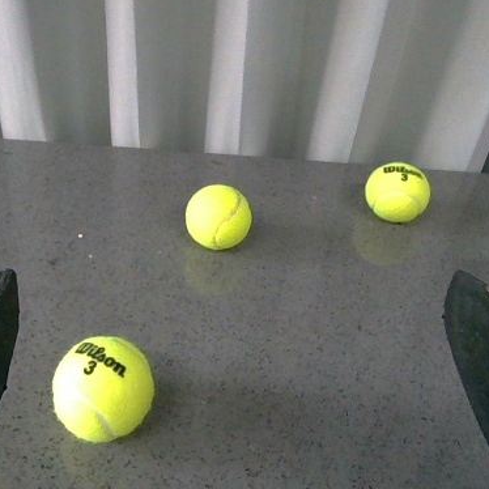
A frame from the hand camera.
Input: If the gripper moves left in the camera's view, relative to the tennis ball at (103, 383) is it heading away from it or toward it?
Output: Toward it.
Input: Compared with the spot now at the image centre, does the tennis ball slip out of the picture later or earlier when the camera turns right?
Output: Earlier.
